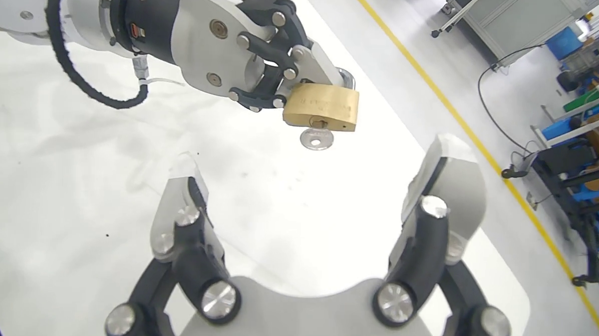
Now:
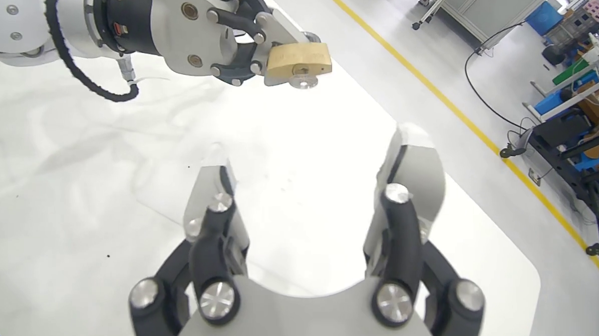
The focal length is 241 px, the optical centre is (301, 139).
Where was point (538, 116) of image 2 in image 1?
[544, 141]
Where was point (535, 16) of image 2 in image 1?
[555, 39]
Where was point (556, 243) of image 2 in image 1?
[543, 269]
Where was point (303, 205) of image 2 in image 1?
[309, 206]
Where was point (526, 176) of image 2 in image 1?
[523, 199]
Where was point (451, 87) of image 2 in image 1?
[461, 101]
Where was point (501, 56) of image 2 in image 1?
[516, 75]
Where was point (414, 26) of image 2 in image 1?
[434, 34]
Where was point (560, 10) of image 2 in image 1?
[580, 37]
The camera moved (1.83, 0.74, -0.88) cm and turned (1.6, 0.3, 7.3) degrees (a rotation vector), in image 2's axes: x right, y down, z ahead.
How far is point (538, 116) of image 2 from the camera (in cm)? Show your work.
In image 1: (544, 141)
Lens distortion: too large to triangulate
Depth ≈ 235.2 cm
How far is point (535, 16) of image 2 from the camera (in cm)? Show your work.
In image 1: (555, 39)
Lens distortion: too large to triangulate
Depth ≈ 435.3 cm
